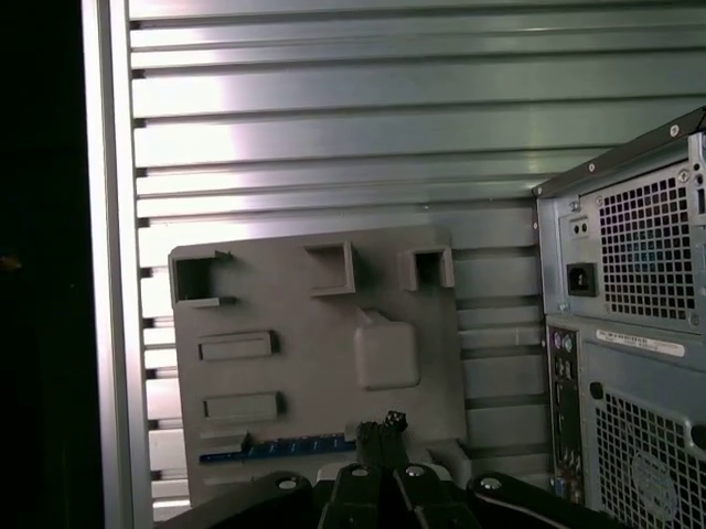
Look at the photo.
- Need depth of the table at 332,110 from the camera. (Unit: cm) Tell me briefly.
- 34.9 cm or so.
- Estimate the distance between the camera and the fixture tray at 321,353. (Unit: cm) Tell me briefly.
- Roughly 33.7 cm from the viewpoint.
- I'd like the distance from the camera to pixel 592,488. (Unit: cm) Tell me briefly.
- Approximately 28.4 cm.
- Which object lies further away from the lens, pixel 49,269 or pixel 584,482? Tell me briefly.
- Pixel 49,269, it's more distant.
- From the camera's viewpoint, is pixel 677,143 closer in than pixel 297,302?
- yes
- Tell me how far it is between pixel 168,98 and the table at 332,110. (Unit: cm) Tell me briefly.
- It's about 13.2 cm.
